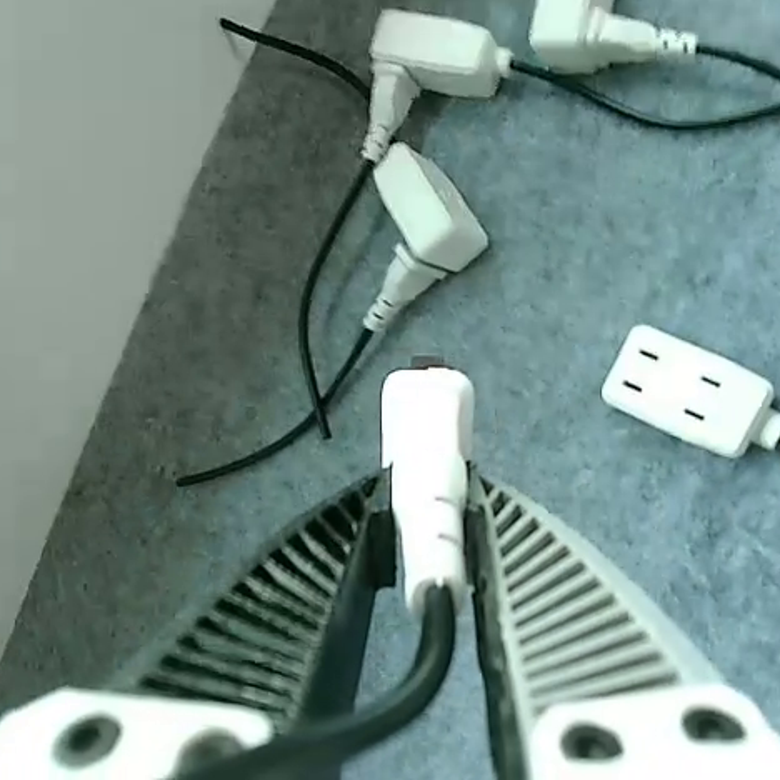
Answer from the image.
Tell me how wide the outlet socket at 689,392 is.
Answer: 0.030 metres
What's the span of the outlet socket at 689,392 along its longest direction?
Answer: 0.057 metres
